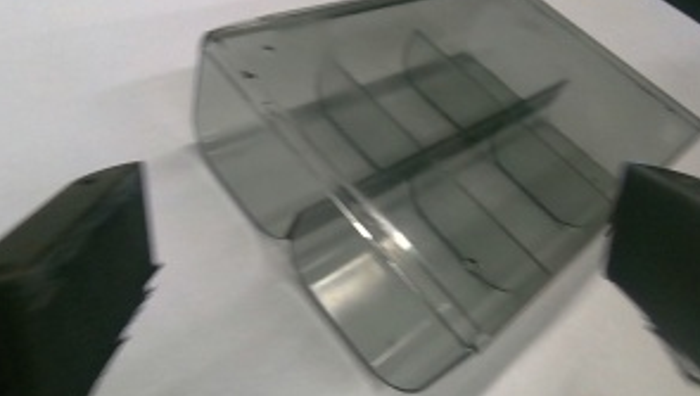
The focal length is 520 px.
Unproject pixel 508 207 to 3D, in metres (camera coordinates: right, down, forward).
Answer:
(0.069, 0.004, 0.228)

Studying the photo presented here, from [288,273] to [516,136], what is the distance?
0.147 meters

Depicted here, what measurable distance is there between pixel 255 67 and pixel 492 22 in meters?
0.155

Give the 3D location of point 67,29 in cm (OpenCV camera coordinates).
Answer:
(-12.0, -7.1, 20.9)

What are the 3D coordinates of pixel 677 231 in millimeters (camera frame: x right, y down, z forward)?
(49, 5, 80)

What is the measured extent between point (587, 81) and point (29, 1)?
26.2 cm

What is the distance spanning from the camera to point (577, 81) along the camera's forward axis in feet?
0.857

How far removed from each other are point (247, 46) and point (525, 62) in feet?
0.541

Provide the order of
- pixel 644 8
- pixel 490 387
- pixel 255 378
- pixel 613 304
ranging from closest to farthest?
pixel 255 378
pixel 490 387
pixel 613 304
pixel 644 8

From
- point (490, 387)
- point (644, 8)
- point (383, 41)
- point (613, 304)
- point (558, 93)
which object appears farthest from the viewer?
point (644, 8)

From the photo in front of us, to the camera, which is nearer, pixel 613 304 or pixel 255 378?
pixel 255 378

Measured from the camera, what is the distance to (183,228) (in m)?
0.170

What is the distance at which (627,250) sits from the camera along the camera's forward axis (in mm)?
91

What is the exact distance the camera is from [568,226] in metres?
0.233

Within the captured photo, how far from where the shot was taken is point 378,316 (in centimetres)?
14.8

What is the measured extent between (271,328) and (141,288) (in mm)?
77

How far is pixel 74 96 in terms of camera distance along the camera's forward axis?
0.619ft

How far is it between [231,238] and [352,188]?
55 mm

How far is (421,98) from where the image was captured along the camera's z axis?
0.258 m

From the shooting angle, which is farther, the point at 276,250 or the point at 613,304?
the point at 613,304

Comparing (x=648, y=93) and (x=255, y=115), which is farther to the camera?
(x=648, y=93)

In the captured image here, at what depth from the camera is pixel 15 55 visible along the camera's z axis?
19.2 cm

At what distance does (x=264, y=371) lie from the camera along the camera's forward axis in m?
0.151
